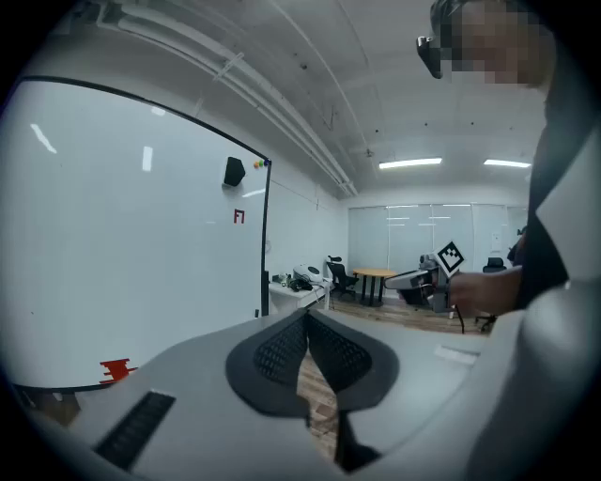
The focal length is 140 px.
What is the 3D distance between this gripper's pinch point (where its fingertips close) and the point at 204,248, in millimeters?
481

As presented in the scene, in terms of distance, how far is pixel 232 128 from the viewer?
1336 millimetres

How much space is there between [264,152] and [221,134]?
1.57 m

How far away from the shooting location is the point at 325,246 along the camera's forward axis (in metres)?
3.23

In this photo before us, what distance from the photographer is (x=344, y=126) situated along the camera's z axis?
231.8 cm

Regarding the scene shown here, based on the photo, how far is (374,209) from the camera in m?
3.41

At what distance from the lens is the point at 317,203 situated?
2.98m

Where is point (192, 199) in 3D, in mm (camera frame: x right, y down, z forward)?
(-369, -135, 394)

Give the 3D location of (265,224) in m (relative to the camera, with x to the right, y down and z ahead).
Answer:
(-0.183, -0.078, 0.680)

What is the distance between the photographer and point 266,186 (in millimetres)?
675

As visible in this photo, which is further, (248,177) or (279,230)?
(279,230)

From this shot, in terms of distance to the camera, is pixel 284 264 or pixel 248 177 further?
pixel 284 264

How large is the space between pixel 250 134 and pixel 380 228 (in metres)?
3.37

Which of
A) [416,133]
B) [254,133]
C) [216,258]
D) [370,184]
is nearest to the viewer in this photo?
[216,258]

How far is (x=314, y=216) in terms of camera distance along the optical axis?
9.315ft

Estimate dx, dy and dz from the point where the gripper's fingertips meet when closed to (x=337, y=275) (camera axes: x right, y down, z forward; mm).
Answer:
(779, 754, 2964)

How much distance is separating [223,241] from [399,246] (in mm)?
3664

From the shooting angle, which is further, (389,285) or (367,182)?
(367,182)

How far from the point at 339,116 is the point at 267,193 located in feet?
8.77

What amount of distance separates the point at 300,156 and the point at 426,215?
3.16 metres

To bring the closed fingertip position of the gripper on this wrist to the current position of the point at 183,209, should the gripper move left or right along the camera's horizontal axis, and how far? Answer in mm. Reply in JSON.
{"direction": "left", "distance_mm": 391}

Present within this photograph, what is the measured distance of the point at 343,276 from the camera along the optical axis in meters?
3.01

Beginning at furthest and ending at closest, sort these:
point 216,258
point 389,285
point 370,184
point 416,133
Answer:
1. point 370,184
2. point 416,133
3. point 216,258
4. point 389,285

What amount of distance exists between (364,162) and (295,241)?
2.70 meters

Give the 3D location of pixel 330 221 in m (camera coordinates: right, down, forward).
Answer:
(0.682, -0.460, 3.442)

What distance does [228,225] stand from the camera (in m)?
0.52

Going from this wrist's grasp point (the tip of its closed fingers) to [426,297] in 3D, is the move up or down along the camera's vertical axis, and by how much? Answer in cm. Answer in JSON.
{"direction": "down", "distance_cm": 8.6}
